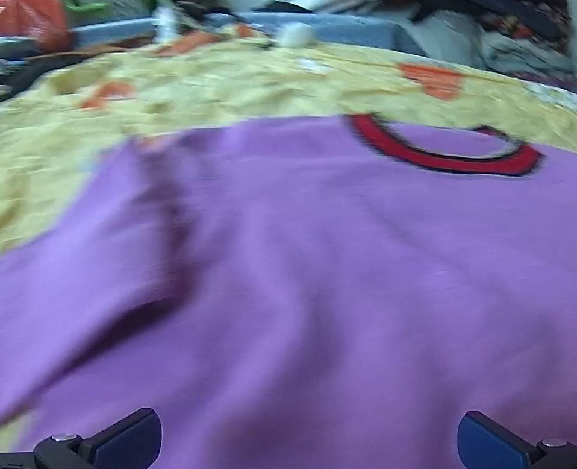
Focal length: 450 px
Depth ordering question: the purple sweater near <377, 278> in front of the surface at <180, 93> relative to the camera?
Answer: Yes
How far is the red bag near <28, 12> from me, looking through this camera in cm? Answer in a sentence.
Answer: The depth is 116.0 cm.
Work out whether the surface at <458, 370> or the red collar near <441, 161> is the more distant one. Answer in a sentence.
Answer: That would be the red collar near <441, 161>.
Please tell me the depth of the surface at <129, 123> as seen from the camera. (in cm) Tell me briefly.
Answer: Roughly 43.2 cm from the viewpoint.
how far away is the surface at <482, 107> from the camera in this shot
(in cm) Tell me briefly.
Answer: About 47.2 cm.
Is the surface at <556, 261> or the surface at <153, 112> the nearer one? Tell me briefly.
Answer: the surface at <556, 261>
